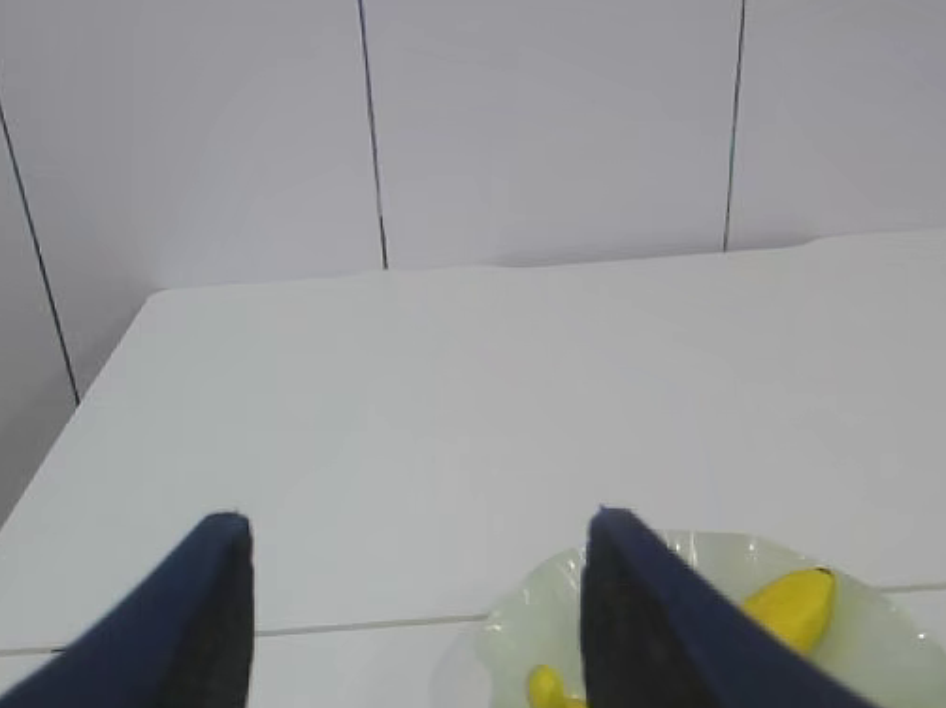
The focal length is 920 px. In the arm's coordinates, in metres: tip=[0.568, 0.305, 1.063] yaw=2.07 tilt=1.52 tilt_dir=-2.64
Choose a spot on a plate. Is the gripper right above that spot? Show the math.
Plate: pixel (521, 637)
Spot straight below the gripper: below the image
Offset right in the image ≈ 0.052 m
Offset up in the image ≈ 0.284 m
Image right, in the arm's axes = (cos(yaw), sin(yaw)) = (cos(2.07), sin(2.07)) = (-0.479, 0.878)
Image up, in the arm's axes = (-sin(yaw), cos(yaw)) = (-0.878, -0.479)
Move = offset right * image right + offset up * image up = 0.052 * (-0.479, 0.878) + 0.284 * (-0.878, -0.479) = (-0.274, -0.090) m
Target = tip + move = (0.568, 0.305) + (-0.274, -0.090) = (0.294, 0.215) m
Length of the move = sqrt((-0.274)^2 + (-0.090)^2) = 0.288 m
Lined up (within 0.02 m)? 0.288 >= 0.02, so no
